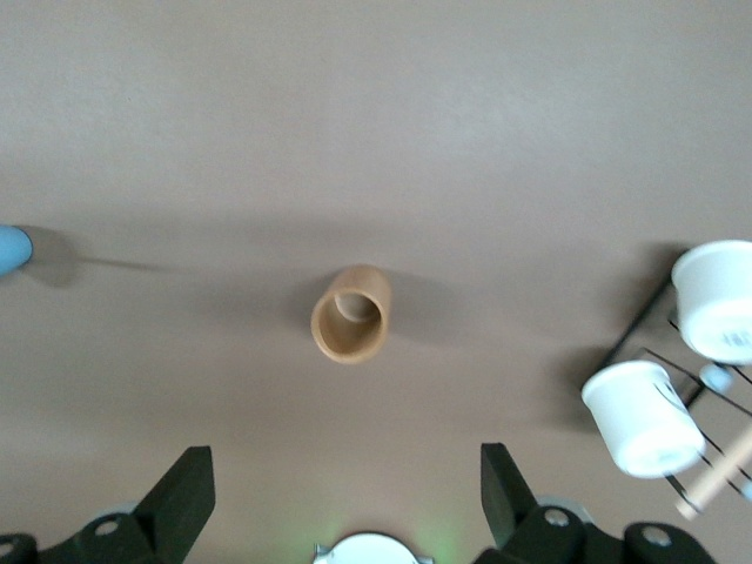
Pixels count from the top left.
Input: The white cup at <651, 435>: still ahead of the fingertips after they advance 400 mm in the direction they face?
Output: no
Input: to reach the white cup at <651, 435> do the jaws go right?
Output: yes
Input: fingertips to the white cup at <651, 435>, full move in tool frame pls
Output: right by 279 mm, down by 119 mm and forward by 260 mm
